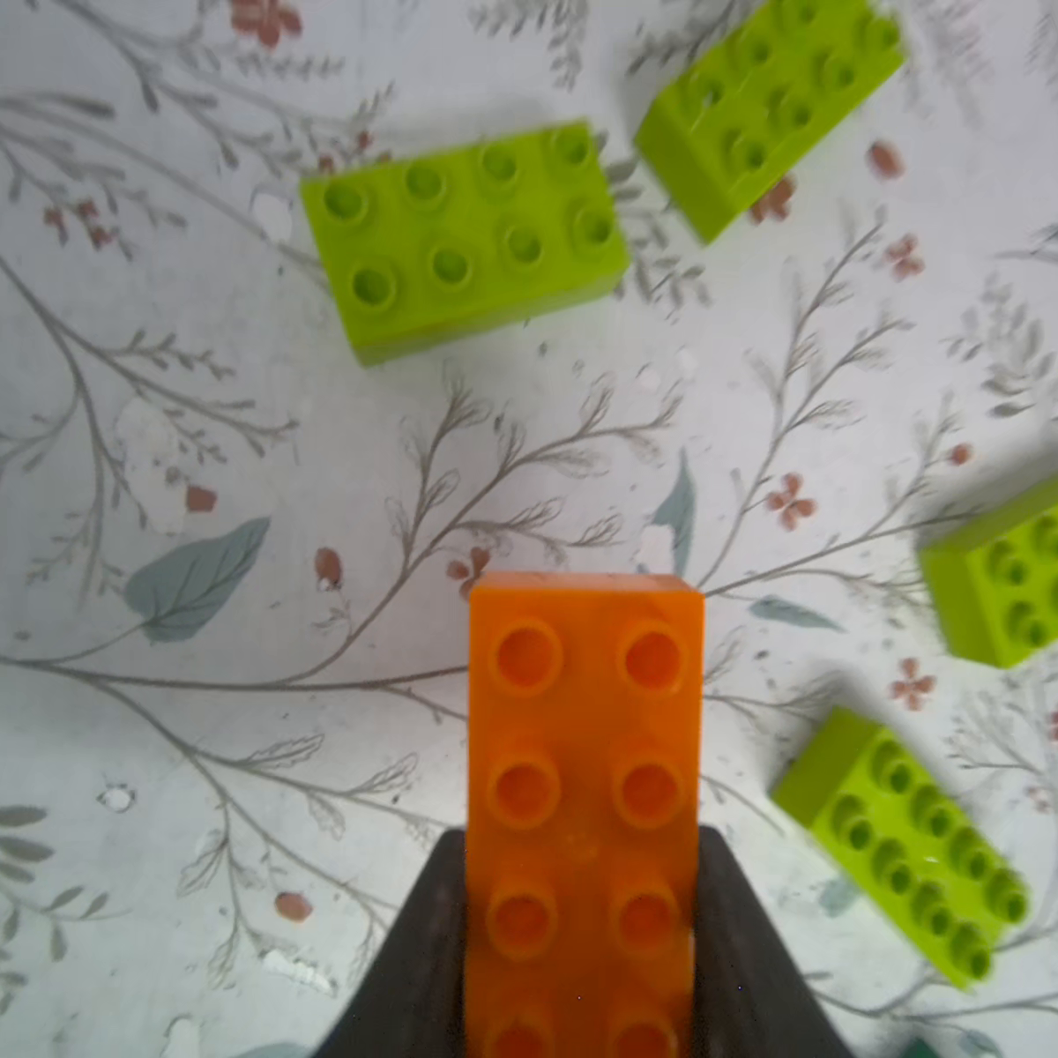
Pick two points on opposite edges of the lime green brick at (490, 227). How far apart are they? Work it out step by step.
Actual span ≈ 6.0 cm
Endpoints: (328, 276), (609, 192)
Span in pixels = √((609 - 328)² + (276 - 192)²) = 293 px
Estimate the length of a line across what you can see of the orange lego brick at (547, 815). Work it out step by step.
Actual span ≈ 2.8 cm
Endpoints: (467, 814), (695, 818)
Span in pixels = √((695 - 467)² + (818 - 814)²) = 228 px
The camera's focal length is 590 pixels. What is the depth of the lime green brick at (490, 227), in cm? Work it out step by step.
Distance = focal length · actual span / span in pixels = 590 · 6.0 / 293 = 12.1 cm
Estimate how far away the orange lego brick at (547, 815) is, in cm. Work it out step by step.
Distance = focal length · actual span / span in pixels = 590 · 2.8 / 228 = 7.2 cm
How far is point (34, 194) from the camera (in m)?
0.120
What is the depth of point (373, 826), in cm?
13.2
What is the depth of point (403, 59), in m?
0.136
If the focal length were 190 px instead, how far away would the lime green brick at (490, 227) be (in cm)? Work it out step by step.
Distance = focal length · actual span / span in pixels = 190 · 6.0 / 293 = 3.9 cm
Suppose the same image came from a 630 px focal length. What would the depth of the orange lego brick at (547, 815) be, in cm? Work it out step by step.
Distance = focal length · actual span / span in pixels = 630 · 2.8 / 228 = 7.7 cm
